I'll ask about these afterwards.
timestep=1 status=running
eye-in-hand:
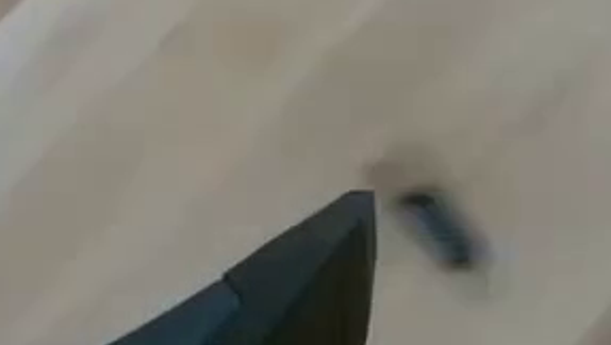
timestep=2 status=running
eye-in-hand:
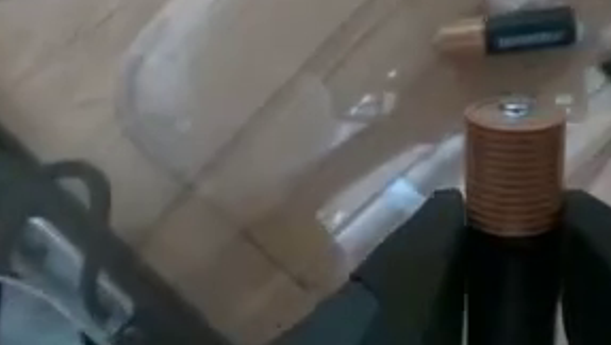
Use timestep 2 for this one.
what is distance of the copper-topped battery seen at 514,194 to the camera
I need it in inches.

It's about 3.4 in away.

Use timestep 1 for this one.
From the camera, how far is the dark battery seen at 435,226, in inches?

9.7 in or so.

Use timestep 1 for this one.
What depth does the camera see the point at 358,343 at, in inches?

Its depth is about 3.8 in.

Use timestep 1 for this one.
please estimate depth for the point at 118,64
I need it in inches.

About 10.3 in from the camera.

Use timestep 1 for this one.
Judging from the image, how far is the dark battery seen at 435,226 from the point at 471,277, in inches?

Approximately 0.9 in.

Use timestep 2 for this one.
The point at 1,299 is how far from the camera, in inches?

Somewhere near 11.8 in.

